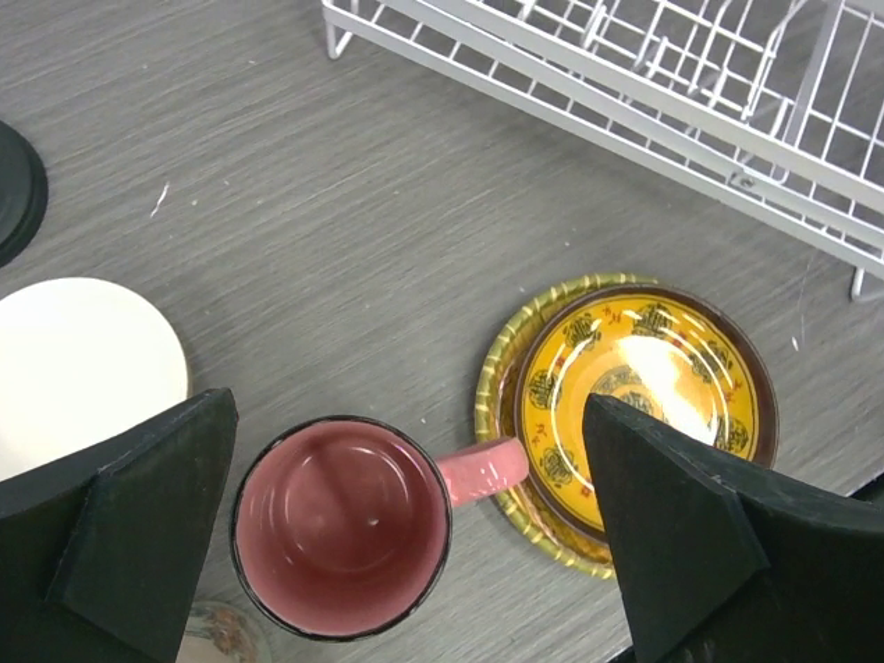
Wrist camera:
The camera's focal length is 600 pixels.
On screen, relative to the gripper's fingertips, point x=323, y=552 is lower.
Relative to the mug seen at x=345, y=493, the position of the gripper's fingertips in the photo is higher.
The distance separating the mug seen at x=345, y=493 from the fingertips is 21.1 centimeters.
